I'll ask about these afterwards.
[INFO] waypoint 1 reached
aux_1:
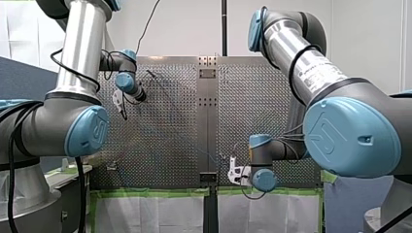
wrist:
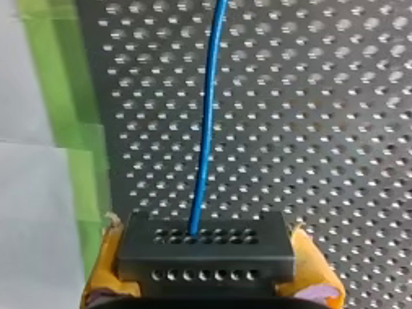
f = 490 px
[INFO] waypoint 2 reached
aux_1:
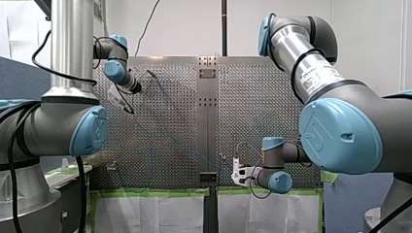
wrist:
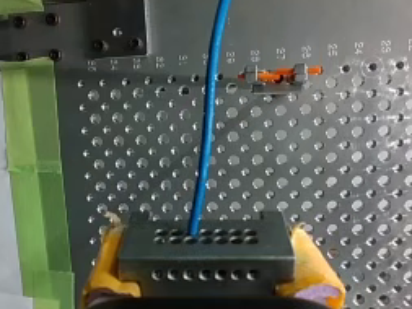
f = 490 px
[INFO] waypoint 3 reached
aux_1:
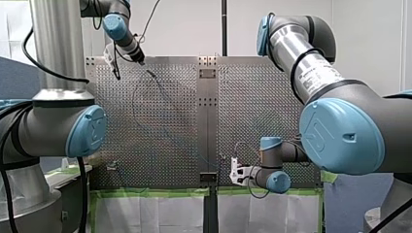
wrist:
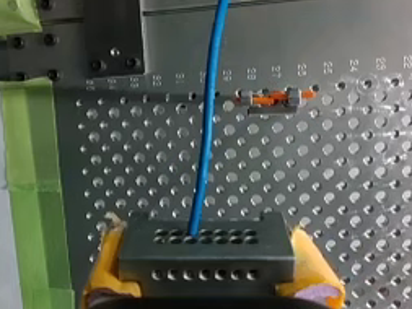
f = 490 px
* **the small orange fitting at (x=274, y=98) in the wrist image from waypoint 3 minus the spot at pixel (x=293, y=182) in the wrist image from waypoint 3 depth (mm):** -154
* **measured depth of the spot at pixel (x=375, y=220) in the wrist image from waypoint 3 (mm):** 401
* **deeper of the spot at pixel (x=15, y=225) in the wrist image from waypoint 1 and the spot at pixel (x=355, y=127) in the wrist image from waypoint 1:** spot at pixel (x=15, y=225) in the wrist image from waypoint 1
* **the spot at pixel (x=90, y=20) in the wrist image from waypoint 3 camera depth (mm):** 418
